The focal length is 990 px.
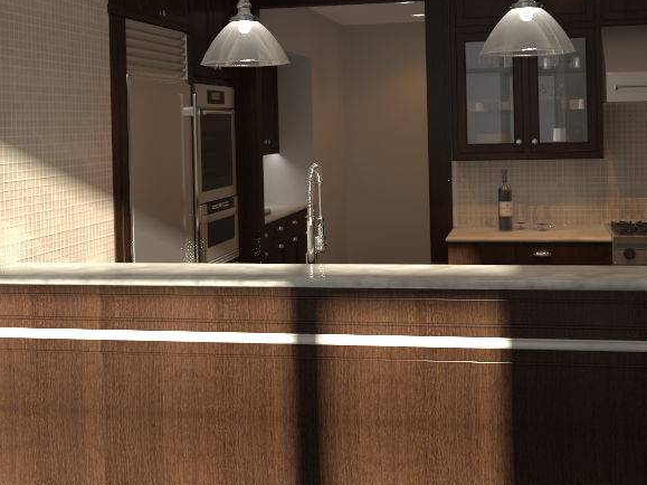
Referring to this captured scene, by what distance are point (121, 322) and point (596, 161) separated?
3.77 m

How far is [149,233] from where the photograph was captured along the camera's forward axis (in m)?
5.02

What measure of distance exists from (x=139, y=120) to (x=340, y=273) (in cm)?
197

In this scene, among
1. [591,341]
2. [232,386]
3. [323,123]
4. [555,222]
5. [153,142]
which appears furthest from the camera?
[323,123]

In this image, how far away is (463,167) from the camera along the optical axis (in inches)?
250

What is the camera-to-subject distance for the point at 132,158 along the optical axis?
4.79 m

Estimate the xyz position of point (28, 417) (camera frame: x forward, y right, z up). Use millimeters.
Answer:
(3501, -1019, -598)

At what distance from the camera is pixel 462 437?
10.5 feet

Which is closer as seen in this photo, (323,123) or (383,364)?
(383,364)

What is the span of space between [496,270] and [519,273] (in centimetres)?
8

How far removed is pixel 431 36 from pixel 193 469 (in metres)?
3.74

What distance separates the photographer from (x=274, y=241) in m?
7.38

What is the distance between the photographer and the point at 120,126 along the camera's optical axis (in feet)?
15.2

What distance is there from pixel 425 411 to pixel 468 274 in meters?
0.45

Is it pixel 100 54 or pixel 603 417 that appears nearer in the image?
pixel 603 417

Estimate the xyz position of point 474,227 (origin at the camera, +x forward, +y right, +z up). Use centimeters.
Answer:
(628, 95, 10)

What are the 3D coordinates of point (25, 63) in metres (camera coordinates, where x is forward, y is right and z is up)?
(3.75, -1.15, 0.69)

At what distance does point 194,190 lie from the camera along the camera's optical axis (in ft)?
18.4

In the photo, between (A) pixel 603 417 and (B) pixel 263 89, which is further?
(B) pixel 263 89

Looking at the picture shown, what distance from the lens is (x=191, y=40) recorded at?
18.4ft

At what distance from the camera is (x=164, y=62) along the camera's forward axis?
17.2 feet

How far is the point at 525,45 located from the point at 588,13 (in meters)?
2.93

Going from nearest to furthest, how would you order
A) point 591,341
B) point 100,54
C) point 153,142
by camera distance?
point 591,341
point 100,54
point 153,142
